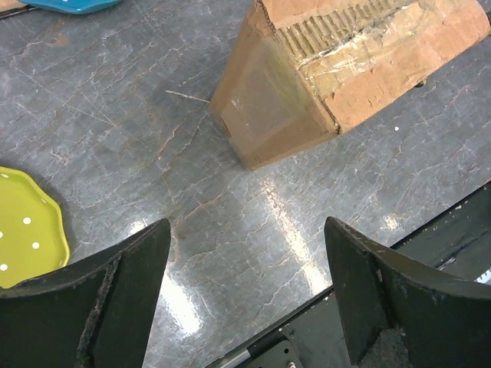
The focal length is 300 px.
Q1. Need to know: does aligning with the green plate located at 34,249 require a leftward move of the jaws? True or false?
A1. True.

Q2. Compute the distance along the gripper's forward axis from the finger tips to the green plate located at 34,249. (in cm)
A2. 7.4 cm.

